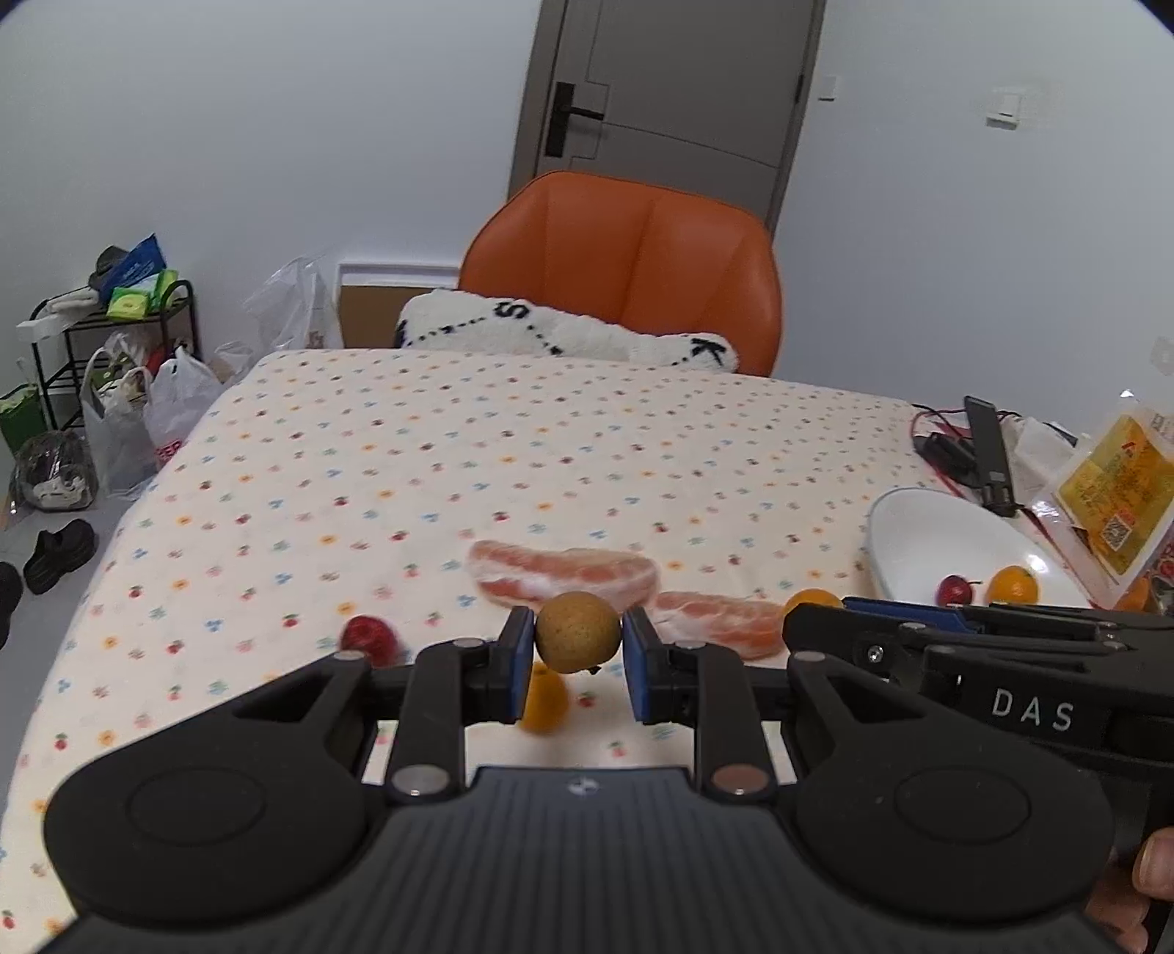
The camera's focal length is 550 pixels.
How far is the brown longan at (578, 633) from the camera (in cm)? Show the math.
Real size: about 2.3 cm
Endpoints: (578, 591), (578, 671)
Size in pixels = 671 - 591 = 80 px
Depth = focal length * real size / size in pixels = 550 * 2.3 / 80 = 15.8 cm
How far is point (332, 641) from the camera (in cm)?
20.3
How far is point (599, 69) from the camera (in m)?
1.224
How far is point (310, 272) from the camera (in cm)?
125.4
